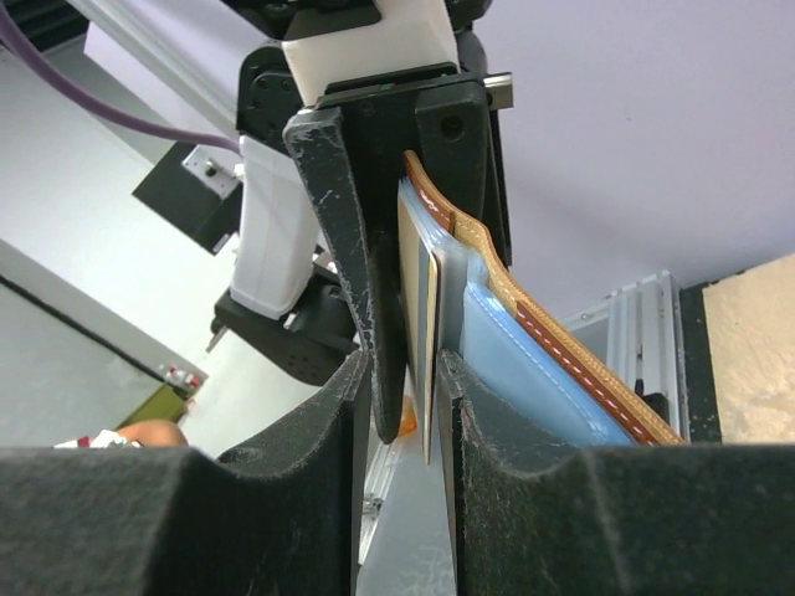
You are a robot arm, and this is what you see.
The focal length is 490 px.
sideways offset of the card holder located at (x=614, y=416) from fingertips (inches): 1.7 right
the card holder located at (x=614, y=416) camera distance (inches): 3.8
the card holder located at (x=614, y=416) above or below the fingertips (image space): below
